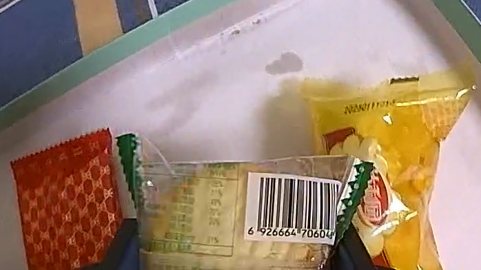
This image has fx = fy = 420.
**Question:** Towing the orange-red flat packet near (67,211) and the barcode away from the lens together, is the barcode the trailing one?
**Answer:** Yes

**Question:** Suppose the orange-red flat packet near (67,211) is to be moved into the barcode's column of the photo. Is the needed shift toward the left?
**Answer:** No

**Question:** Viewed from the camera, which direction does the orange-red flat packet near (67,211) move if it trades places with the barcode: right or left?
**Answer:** Right

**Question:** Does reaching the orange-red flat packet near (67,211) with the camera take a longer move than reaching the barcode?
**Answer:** Yes

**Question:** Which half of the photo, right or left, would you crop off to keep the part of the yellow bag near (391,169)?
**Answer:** Left

